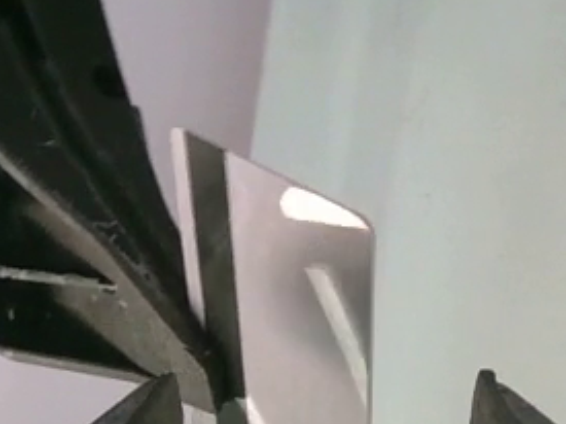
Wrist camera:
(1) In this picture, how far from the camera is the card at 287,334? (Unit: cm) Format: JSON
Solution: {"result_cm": 16.1}
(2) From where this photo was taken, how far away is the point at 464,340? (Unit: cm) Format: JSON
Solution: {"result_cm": 45.1}
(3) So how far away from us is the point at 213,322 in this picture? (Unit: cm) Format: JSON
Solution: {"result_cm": 18.2}
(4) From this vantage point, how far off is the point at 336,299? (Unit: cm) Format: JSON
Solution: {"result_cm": 14.5}
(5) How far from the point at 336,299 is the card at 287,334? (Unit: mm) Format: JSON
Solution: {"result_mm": 19}
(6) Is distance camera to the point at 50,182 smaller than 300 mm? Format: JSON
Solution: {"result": true}
